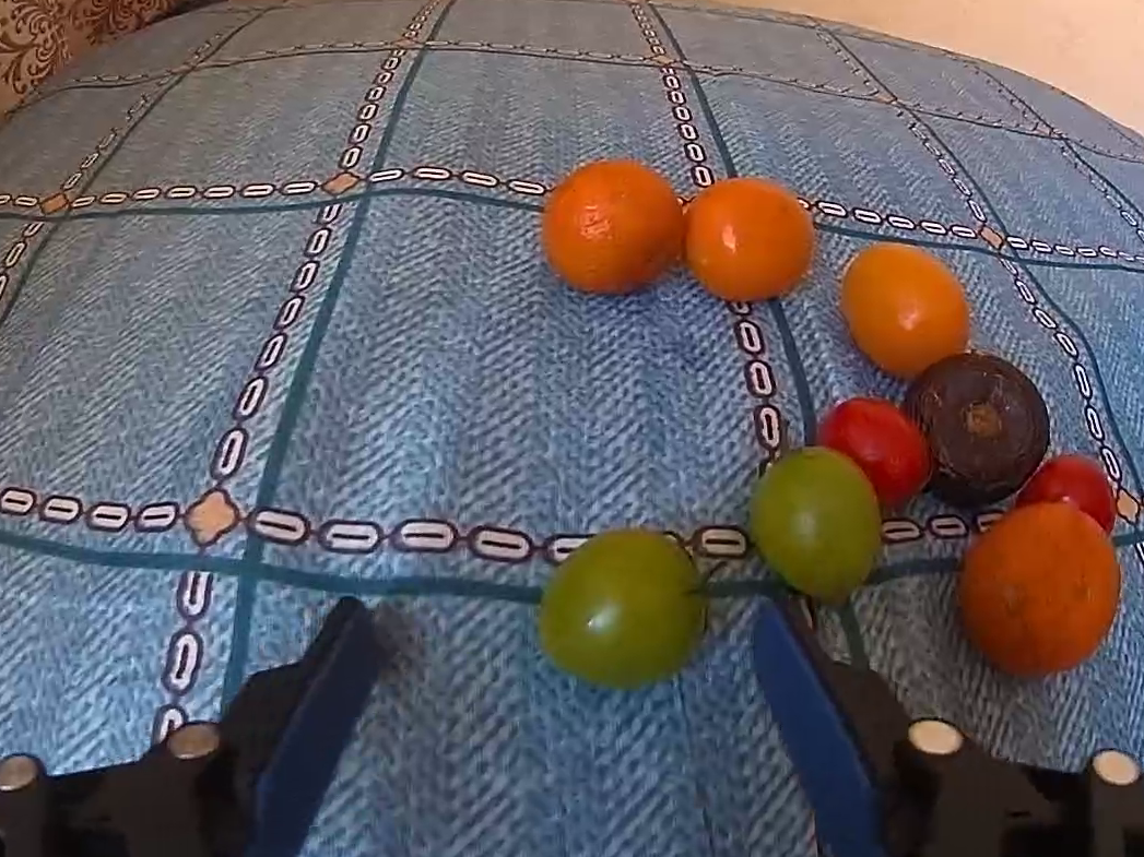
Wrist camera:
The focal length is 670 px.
Teleop here, how wide is the green tomato at (623, 613) so I can set the jaws?
Around 2.7 centimetres, I'd say.
Which is more close to camera, the blue patterned bedspread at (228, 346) or the red tomato at (865, 430)?
the red tomato
Estimate the camera's range to the dark brown fruit.
Roughly 14.1 centimetres from the viewpoint.
